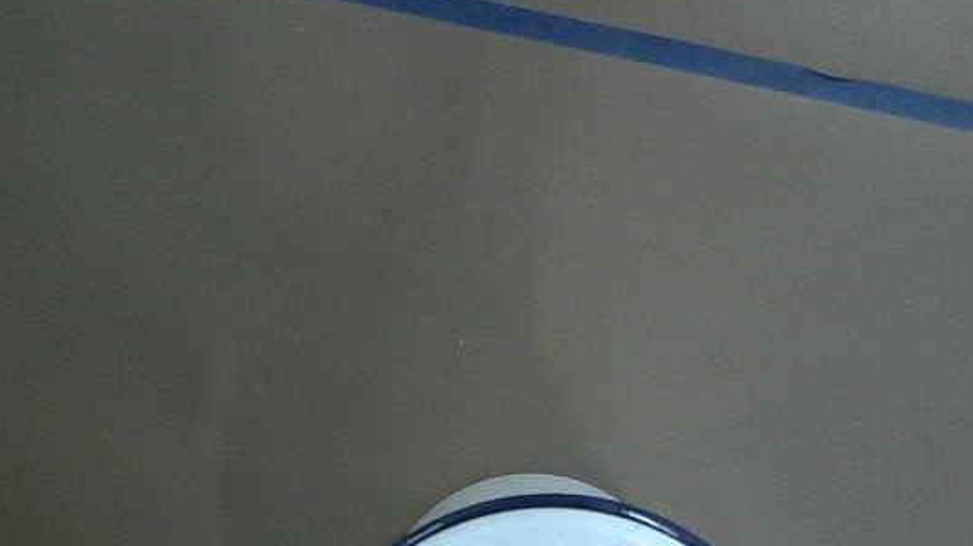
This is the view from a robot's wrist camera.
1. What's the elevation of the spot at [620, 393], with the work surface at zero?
0.0in
